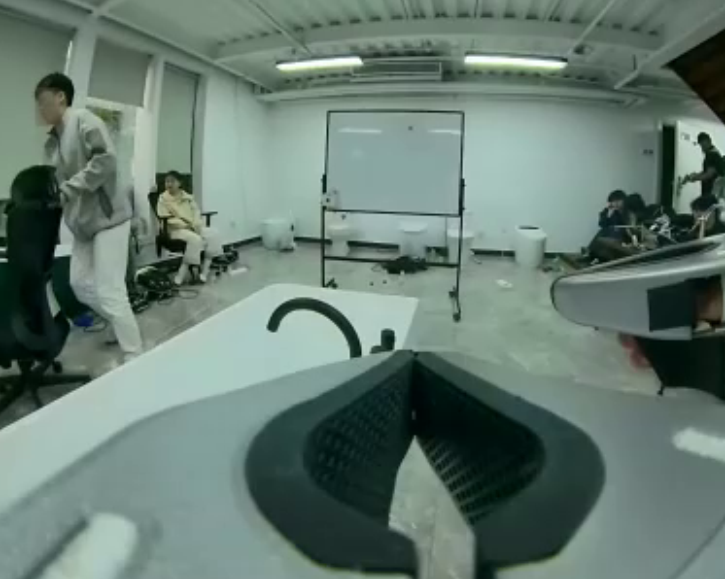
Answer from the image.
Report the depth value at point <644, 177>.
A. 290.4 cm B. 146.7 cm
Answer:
A. 290.4 cm
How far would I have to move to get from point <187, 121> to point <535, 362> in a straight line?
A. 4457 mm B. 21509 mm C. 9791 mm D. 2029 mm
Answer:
A. 4457 mm
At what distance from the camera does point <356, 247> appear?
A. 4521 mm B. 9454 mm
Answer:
A. 4521 mm
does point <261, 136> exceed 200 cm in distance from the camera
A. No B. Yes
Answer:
B. Yes
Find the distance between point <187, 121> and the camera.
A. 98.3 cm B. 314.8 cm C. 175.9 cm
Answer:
B. 314.8 cm
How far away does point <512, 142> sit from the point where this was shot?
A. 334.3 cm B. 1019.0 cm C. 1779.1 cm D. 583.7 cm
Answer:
A. 334.3 cm
